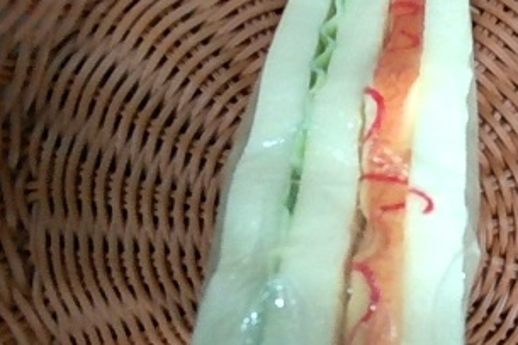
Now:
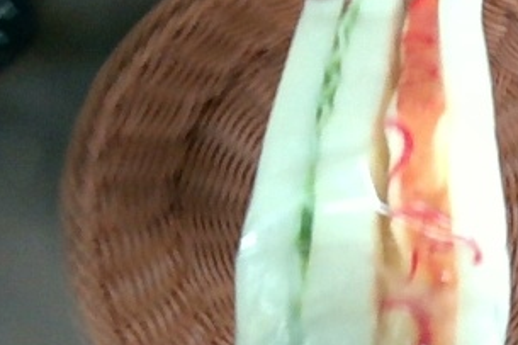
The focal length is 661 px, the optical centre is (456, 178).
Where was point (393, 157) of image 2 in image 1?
moved
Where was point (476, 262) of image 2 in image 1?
moved
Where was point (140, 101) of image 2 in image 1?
out of view
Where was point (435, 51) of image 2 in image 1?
moved
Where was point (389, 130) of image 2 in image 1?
moved
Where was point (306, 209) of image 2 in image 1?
moved
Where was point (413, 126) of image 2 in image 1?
moved
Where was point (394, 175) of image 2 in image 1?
moved
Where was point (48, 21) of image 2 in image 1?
out of view
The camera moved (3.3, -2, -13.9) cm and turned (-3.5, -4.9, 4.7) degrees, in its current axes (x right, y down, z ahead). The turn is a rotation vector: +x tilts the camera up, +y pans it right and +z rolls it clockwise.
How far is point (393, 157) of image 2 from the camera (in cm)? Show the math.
In image 1: it moved, so can't triangulate
Depth ≈ 11.0 cm
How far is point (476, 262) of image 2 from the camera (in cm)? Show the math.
In image 1: it moved, so can't triangulate
Depth ≈ 10.8 cm
